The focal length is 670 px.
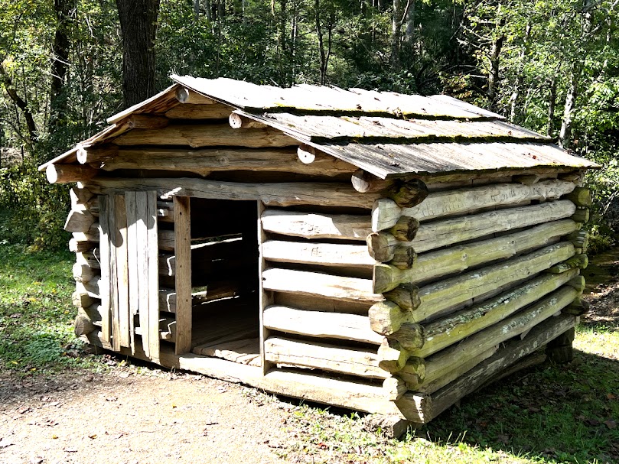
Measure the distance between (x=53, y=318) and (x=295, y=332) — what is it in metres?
5.18

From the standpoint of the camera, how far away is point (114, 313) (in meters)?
8.28

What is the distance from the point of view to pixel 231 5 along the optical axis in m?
31.1

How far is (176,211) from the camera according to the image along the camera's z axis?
761cm

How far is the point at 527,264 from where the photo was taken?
27.2ft

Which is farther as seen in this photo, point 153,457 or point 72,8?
point 72,8

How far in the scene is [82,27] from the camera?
16985mm

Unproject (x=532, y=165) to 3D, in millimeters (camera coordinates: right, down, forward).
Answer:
(2554, -761, 7593)

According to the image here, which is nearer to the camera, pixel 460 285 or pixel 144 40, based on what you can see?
pixel 460 285

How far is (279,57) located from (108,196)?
458 inches

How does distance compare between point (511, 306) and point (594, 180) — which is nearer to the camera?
point (511, 306)

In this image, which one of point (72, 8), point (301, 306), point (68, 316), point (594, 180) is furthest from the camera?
point (72, 8)

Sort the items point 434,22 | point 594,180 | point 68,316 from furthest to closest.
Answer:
point 434,22
point 594,180
point 68,316

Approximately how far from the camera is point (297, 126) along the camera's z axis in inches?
239

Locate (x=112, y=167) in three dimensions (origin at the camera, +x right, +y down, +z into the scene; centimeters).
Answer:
(-239, -79, 813)

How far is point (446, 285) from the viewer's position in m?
6.63

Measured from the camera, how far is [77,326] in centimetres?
875

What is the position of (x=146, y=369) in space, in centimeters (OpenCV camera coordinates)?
(-198, 167, 811)

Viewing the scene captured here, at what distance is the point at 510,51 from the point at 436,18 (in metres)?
11.6

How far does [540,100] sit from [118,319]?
30.6ft

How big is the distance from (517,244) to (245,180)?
11.1 feet

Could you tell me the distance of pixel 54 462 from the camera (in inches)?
224

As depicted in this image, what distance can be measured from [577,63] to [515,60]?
127 cm
